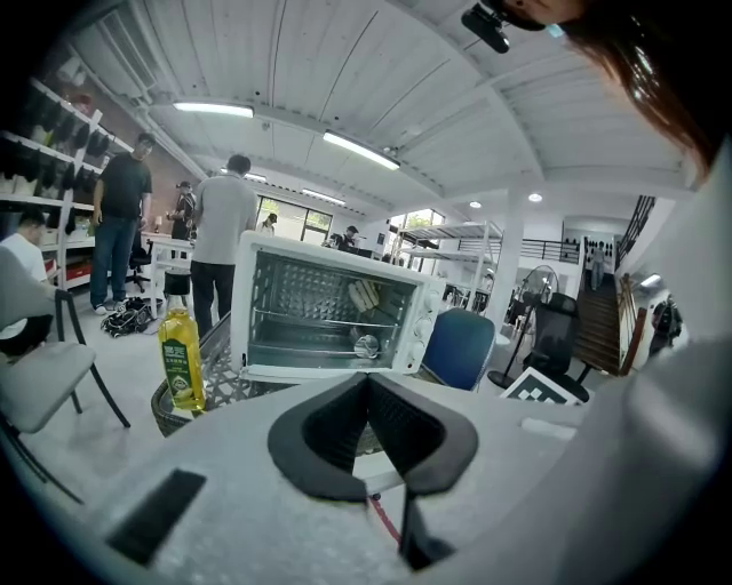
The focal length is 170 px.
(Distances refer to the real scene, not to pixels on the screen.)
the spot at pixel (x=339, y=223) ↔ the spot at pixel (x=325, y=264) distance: 5.35 m
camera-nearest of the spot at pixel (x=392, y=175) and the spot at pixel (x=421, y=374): the spot at pixel (x=421, y=374)
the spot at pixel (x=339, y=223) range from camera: 5.22 m
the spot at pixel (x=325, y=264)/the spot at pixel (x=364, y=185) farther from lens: the spot at pixel (x=364, y=185)
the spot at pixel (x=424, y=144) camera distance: 2.06 m
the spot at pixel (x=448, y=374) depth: 0.68 m
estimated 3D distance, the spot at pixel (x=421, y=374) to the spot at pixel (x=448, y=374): 0.32 m
